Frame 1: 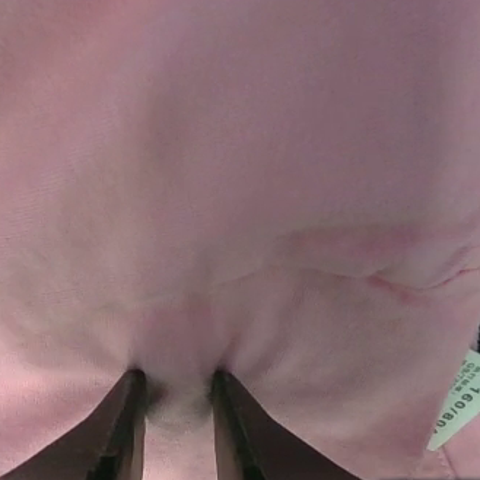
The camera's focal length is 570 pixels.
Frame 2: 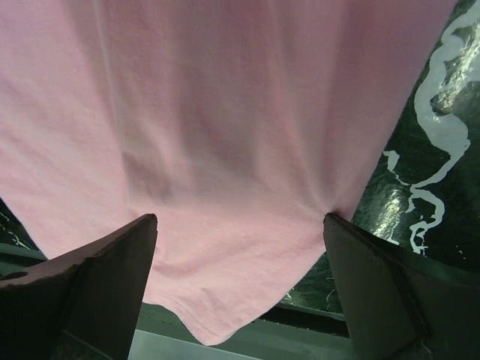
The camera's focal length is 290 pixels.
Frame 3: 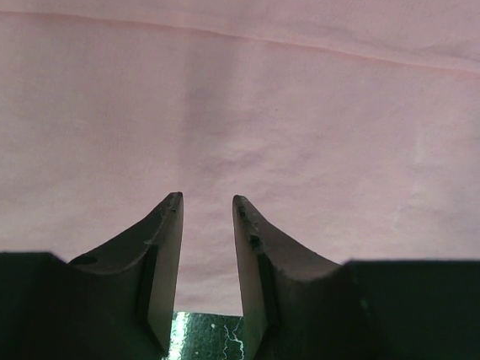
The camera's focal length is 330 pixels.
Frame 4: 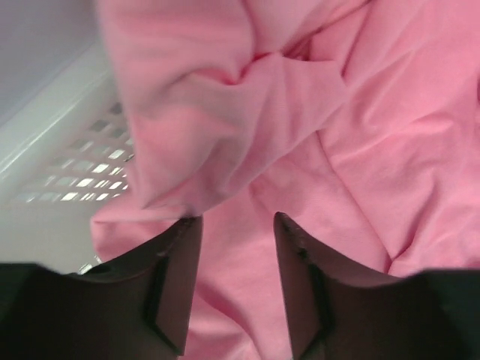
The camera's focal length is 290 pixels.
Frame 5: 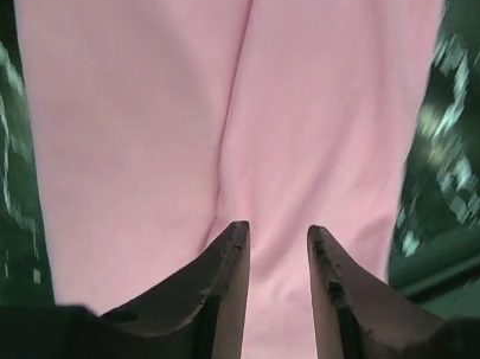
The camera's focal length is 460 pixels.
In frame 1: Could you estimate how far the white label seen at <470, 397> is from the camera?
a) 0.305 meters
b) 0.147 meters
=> b
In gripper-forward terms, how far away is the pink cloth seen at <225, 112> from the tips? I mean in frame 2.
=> 0.017 meters.
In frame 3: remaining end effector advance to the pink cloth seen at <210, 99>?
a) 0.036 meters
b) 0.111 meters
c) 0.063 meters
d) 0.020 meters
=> c
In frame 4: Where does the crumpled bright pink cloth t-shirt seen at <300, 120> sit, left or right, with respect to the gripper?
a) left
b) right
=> b
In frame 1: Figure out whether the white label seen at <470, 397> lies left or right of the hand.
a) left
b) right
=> b
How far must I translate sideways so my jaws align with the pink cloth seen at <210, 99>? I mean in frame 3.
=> 0.001 meters right.
